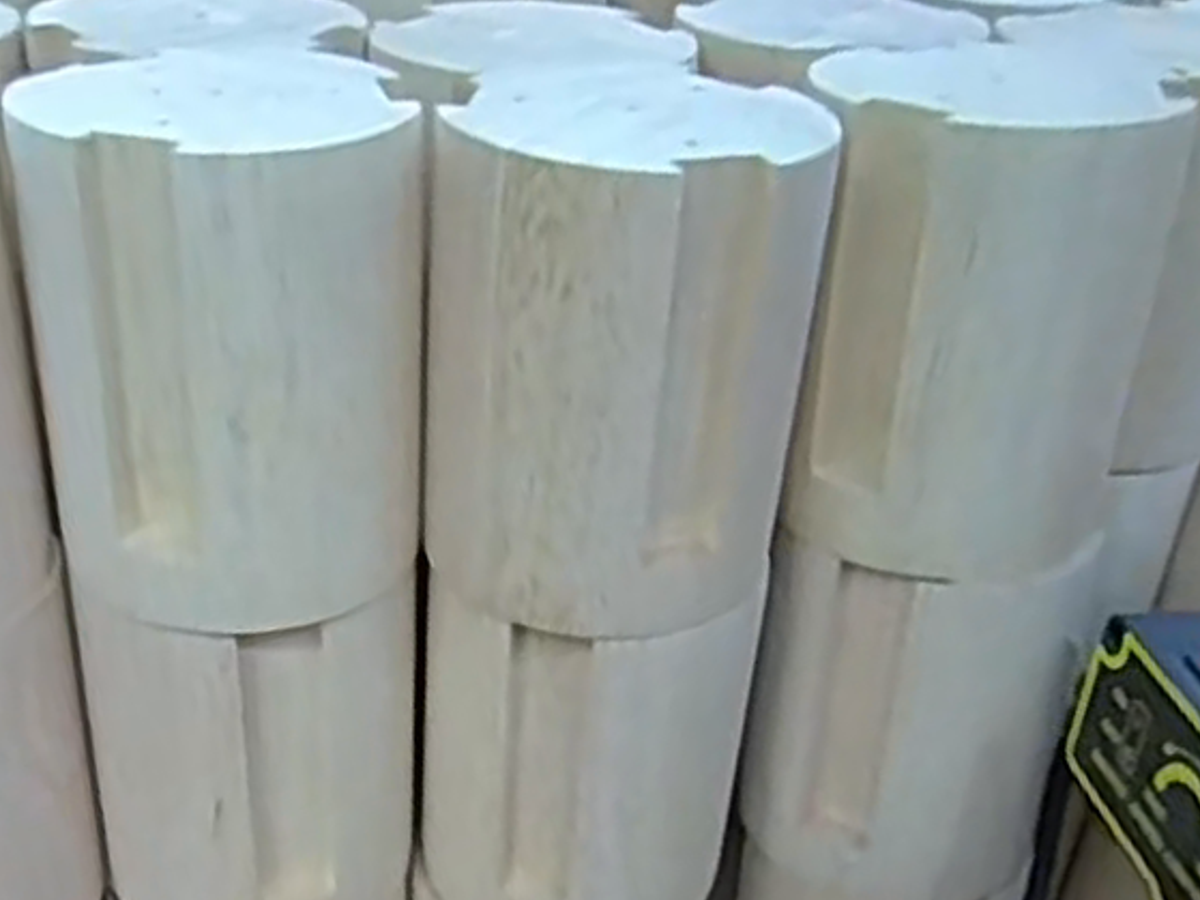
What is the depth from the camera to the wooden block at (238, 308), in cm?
29.7
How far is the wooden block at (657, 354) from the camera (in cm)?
30.1
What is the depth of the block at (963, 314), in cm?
32.6
